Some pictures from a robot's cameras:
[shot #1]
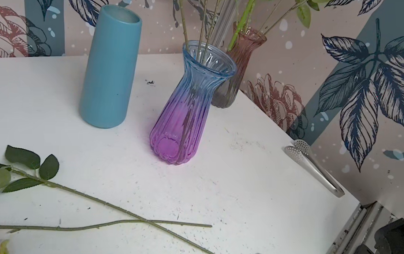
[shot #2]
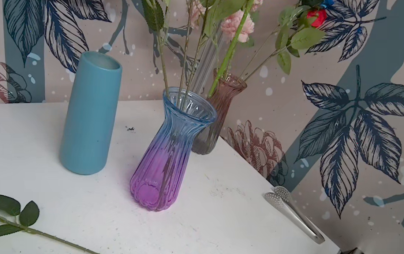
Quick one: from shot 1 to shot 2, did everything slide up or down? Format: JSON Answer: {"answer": "down"}
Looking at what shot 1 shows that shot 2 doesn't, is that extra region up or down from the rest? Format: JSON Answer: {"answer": "down"}
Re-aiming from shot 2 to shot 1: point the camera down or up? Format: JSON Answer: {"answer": "down"}
